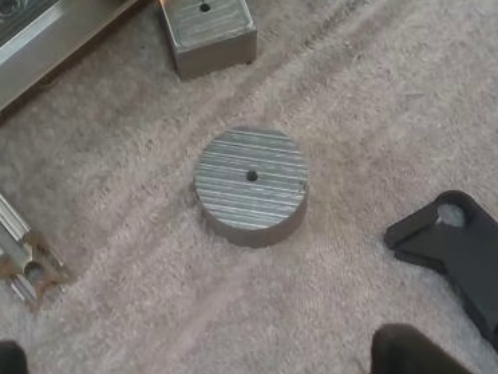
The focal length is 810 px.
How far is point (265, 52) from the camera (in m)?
0.409
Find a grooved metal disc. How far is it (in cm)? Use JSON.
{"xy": [252, 169], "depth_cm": 35.8}
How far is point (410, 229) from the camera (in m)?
0.356
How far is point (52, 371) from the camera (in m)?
0.364
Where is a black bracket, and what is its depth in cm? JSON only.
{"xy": [451, 236], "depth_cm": 35.1}
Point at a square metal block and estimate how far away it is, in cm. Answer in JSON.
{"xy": [210, 28], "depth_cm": 38.6}
